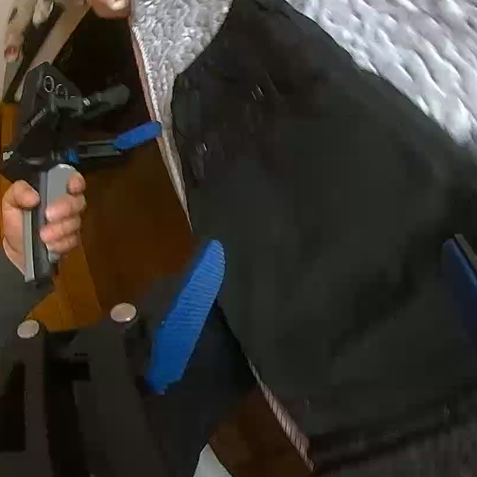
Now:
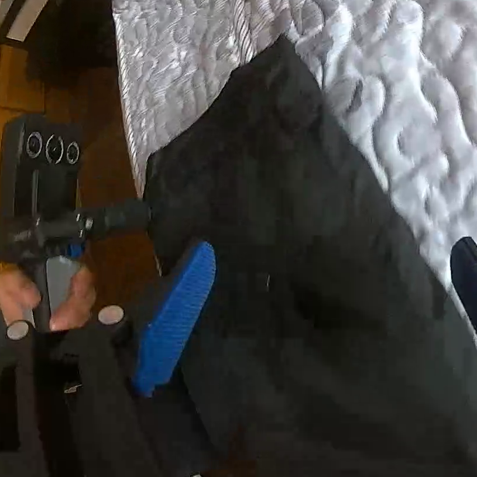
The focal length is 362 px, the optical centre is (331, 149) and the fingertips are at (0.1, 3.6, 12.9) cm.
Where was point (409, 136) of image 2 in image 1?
[335, 14]
